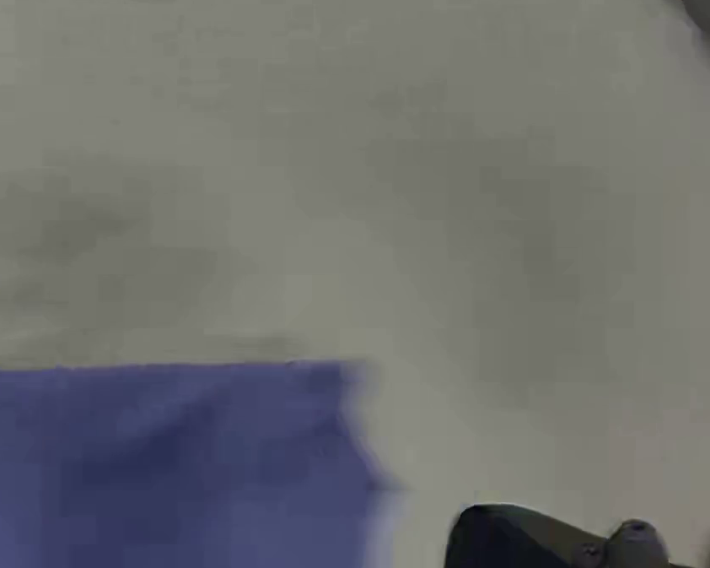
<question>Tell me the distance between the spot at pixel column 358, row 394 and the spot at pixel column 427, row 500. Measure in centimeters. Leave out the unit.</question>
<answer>8.4</answer>
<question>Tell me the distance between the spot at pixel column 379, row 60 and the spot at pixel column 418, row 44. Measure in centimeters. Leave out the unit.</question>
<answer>7.0</answer>
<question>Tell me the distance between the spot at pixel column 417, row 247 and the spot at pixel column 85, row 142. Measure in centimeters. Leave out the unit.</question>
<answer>25.3</answer>
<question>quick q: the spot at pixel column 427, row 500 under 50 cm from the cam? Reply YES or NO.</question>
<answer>YES</answer>
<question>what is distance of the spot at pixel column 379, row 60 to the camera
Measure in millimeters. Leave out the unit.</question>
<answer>437</answer>
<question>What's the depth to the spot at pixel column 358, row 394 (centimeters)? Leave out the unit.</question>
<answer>29.6</answer>
